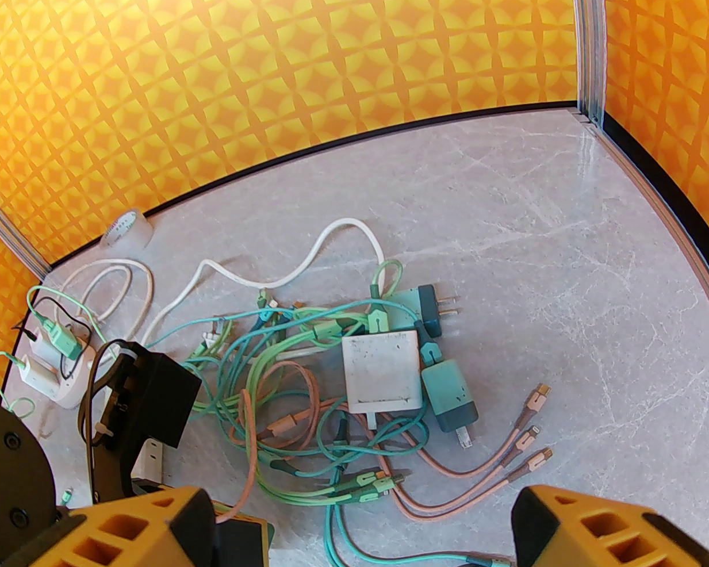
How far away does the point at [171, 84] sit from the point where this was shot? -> about 48 centimetres
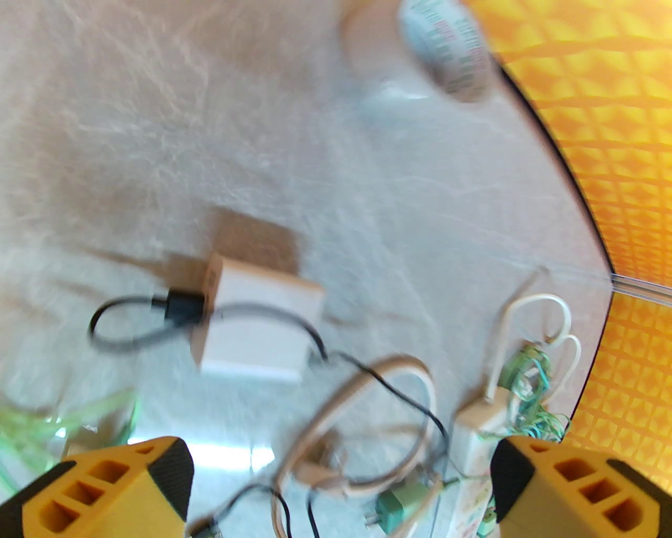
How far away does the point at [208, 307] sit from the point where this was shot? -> about 14 centimetres
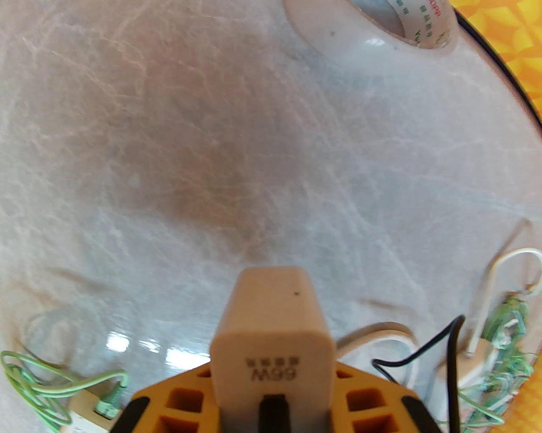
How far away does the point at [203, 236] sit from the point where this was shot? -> about 14 centimetres
